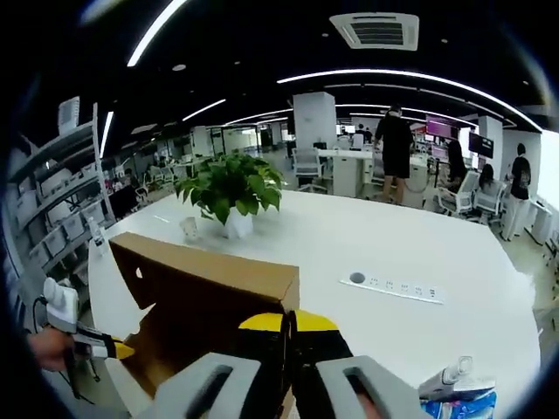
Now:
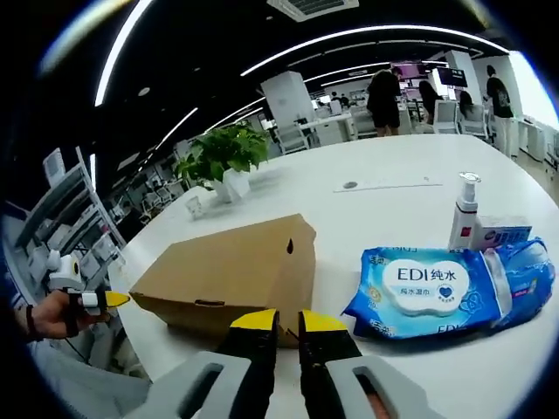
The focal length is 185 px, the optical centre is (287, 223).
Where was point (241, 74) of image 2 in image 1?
[277, 81]
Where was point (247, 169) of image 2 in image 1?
[254, 212]
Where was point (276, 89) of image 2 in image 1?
[306, 105]
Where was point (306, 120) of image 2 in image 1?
[325, 146]
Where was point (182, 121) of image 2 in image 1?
[206, 108]
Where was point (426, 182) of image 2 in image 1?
[431, 297]
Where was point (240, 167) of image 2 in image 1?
[248, 209]
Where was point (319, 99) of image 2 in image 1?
[344, 128]
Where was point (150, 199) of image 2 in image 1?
[153, 172]
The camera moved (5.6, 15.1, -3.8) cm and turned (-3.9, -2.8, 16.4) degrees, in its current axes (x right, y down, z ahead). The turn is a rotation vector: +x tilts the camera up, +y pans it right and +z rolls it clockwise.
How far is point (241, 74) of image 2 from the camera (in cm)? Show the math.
In image 1: (277, 81)
Lens distortion: too large to triangulate
Depth ≈ 315.2 cm
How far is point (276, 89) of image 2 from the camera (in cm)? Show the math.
In image 1: (306, 105)
Lens distortion: too large to triangulate
Depth ≈ 424.8 cm
